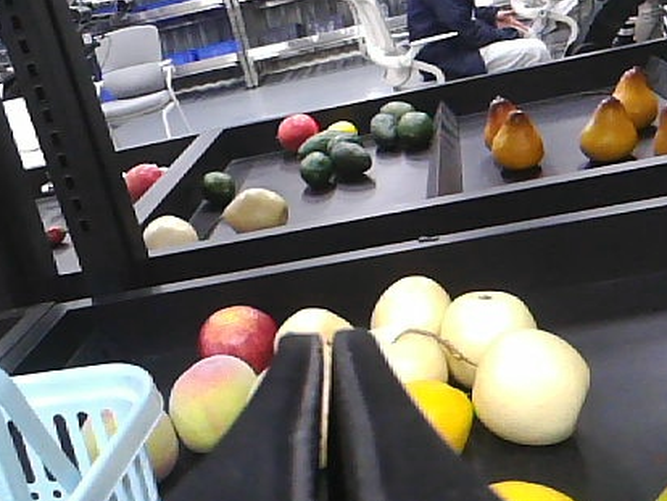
Depth of pixel (73, 337) from the viewer? I need it in centimetres. Digits only. 85.8
How far does the camera sit from pixel (53, 4)? I need it in centimetres. Digits only. 82.2
Along the viewing direction, how far away is pixel (609, 118)? I need it in centimetres. Digits only. 110.7
Determine whether pixel (173, 479) is positioned farther from the camera than pixel (20, 68). Yes or no? no
Which object lies further away from the lens, pixel (121, 273) or pixel (646, 100)? pixel (646, 100)
